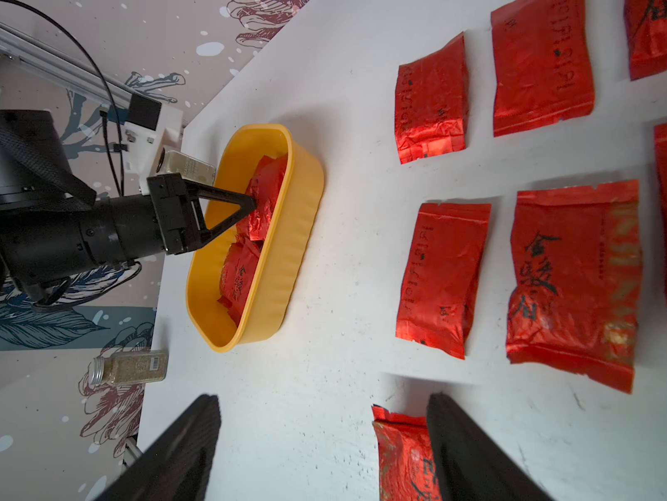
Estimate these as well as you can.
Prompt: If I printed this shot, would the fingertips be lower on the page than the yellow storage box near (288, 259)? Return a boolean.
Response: True.

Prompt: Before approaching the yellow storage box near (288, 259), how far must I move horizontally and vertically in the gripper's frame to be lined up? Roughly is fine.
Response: 4 cm to the left, 6 cm down.

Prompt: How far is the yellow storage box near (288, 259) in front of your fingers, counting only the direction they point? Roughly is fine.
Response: ~21 cm.

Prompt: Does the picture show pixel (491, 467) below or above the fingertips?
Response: Below.

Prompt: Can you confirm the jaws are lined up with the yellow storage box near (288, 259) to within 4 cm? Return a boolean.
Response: False

